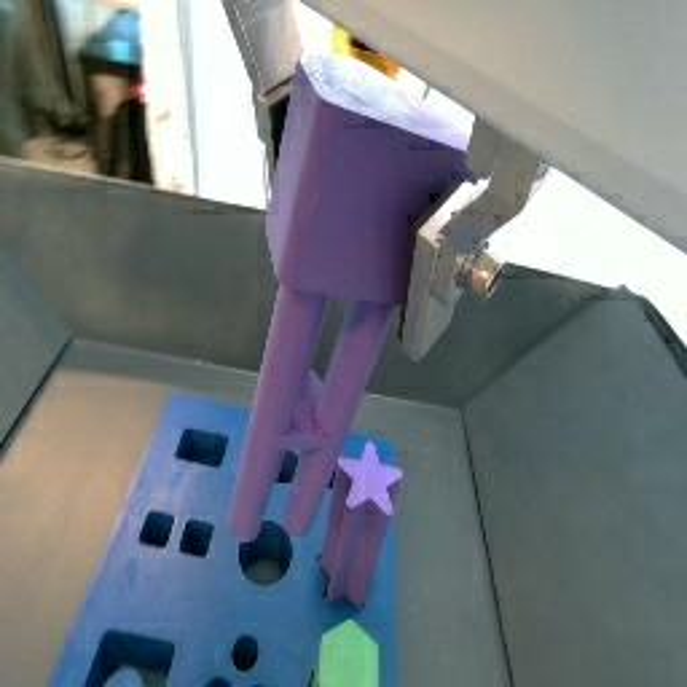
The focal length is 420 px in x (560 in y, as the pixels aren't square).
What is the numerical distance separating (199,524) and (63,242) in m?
0.30

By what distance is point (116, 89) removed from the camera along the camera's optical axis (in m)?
1.93

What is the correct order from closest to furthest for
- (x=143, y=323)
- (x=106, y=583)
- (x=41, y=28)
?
1. (x=106, y=583)
2. (x=143, y=323)
3. (x=41, y=28)

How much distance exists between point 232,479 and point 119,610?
0.366 feet

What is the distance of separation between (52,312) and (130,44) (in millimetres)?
2016

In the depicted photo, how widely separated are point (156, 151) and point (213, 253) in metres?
0.11

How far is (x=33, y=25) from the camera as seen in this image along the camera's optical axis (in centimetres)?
205.5

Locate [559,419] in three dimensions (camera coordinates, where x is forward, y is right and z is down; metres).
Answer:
(0.431, 0.232, 0.060)

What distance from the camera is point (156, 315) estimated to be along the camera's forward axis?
1.639 ft

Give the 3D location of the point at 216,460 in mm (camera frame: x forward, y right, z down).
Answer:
(418, -120, 88)

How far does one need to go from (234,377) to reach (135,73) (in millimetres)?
1875

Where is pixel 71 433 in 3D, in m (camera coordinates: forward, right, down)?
(0.432, -0.275, 0.070)

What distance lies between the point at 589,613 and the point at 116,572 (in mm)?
371

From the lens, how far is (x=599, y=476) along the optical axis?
1.239ft

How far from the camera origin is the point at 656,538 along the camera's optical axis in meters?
0.33

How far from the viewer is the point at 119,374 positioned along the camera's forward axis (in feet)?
1.60

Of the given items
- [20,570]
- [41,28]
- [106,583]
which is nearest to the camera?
[106,583]

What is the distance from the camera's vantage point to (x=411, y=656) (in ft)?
1.17

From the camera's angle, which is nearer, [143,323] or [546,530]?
[546,530]

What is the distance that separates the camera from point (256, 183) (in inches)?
20.69

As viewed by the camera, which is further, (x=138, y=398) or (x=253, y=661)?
(x=138, y=398)

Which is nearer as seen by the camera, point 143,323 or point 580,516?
point 580,516

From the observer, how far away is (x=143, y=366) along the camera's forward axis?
0.50 m
